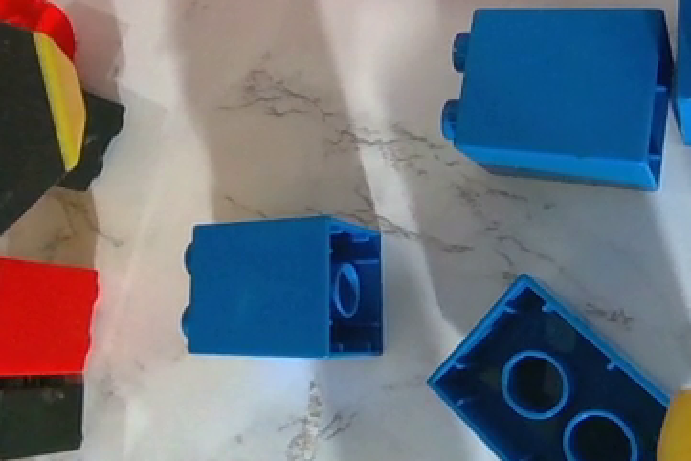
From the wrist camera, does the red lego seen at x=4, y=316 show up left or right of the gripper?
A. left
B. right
A.

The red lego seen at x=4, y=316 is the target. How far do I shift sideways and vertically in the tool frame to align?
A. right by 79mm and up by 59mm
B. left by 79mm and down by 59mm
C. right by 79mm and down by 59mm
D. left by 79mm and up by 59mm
B.

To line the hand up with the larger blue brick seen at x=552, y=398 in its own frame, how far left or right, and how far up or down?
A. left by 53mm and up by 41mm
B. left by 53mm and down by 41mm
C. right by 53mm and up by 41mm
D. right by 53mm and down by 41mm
D.

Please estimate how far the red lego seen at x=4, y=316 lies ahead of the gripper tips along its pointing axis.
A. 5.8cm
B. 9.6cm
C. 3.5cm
B.

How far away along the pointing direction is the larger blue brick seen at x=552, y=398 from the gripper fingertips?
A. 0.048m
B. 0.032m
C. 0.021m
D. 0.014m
A.

